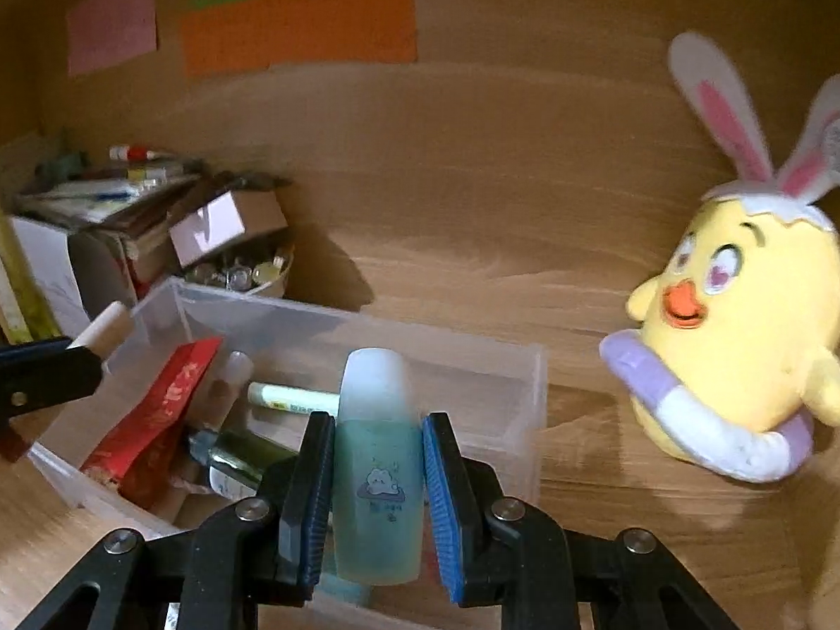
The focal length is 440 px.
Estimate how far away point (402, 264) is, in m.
0.369
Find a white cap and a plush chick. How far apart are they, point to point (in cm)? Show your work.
White cap: pixel (376, 391), depth ~ 12.5 cm
Plush chick: pixel (744, 312), depth ~ 16.3 cm
Difference across the image ~ 19.0 cm
Depth difference = 16.3 - 12.5 = 3.8 cm
Distance = sqrt(difference across the image**2 + depth difference**2) = sqrt(19.0**2 + 3.8**2) = 19.4 cm
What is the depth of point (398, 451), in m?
0.112
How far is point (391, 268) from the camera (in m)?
0.373
